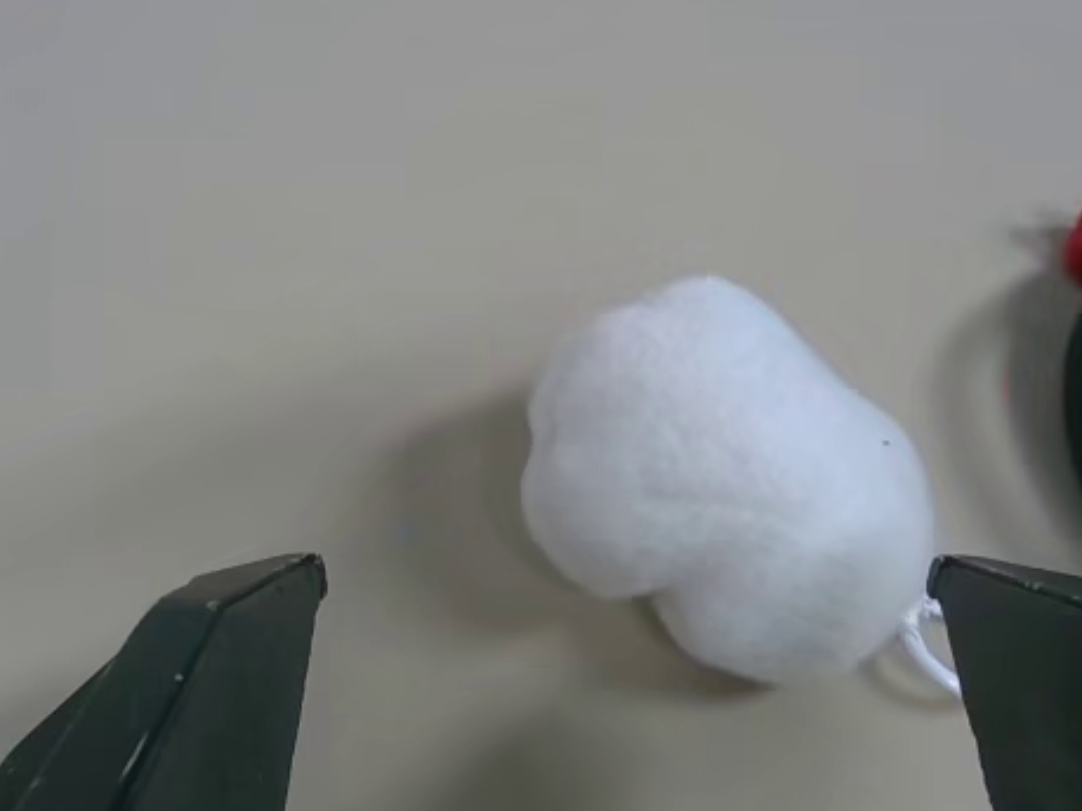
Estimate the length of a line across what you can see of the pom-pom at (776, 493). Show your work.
True size ≈ 4.4 cm
Edges: (680, 647), (845, 383)
Size in the image = √((845 - 680)² + (647 - 383)²) = 311 px
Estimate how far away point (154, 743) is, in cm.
6.4
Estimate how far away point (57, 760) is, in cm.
6.3
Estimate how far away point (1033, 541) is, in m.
0.170
